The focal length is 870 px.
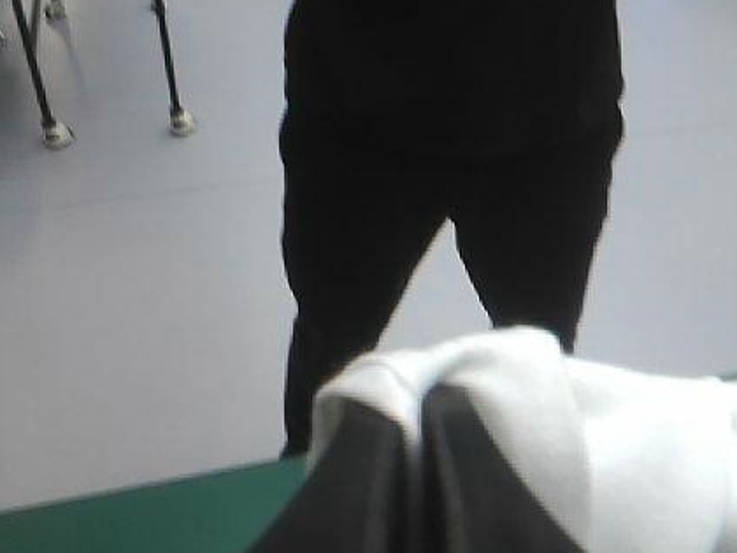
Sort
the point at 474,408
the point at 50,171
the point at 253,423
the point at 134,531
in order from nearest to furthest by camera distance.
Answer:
the point at 474,408
the point at 134,531
the point at 253,423
the point at 50,171

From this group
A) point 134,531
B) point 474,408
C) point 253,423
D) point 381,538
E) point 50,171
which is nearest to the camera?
point 381,538

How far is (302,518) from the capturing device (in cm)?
8.4

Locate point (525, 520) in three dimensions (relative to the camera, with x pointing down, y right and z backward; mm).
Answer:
(23, 15, -83)

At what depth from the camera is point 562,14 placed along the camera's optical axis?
0.797 metres

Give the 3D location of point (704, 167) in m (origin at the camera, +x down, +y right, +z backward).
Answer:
(-0.306, 0.943, -2.388)

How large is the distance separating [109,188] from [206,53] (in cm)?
86.8

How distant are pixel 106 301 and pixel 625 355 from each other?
1.185 m

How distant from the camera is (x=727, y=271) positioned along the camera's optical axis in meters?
2.039

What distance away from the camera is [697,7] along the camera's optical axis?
3.239 m

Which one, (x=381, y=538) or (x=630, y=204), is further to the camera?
(x=630, y=204)

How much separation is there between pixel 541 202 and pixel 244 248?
134.8 cm

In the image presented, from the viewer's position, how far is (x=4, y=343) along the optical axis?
197.6 centimetres

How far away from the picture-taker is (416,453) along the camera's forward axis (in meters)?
0.105

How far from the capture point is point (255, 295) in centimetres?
208.1

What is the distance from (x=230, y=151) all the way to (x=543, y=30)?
1.877 m

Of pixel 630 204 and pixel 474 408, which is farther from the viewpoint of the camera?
pixel 630 204

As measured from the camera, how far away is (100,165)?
2532 millimetres

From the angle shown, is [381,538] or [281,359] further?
[281,359]

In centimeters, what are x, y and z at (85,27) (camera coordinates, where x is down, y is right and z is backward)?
(-93.2, -105.3, -325.2)

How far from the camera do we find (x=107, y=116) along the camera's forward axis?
2.746m

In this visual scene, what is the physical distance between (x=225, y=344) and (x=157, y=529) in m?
1.353

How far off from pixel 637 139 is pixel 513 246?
1.643 m
